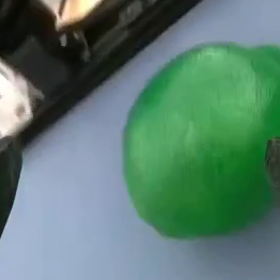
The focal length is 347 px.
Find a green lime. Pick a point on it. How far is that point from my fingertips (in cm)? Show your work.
Where the fingertips would meet: pixel (145, 157), depth ≈ 11.0 cm
Green lime: pixel (210, 152), depth ≈ 11.9 cm
Ahead = object depth - fingertip depth = 11.9 - 11.0 = 0.9 cm
Right of the fingertips ≈ 2.3 cm
Down from the fingertips ≈ 0.0 cm
Distance = √(ahead² + right² + down²) = √(0.9² + 2.3² + 0.0²) = 2.5 cm
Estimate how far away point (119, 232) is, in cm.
18.7
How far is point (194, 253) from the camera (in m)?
0.156
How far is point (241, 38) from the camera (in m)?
0.208
